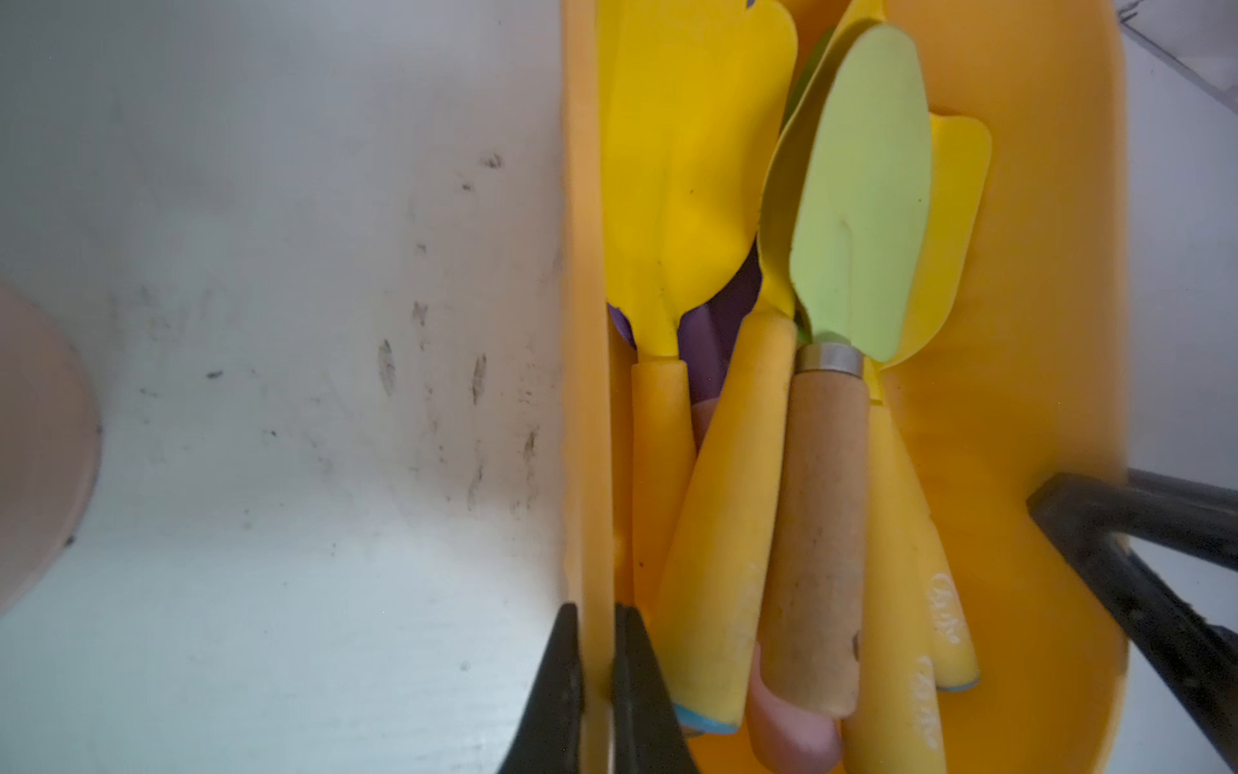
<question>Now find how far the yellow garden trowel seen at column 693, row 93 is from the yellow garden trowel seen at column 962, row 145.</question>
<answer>Approximately 4 in.</answer>
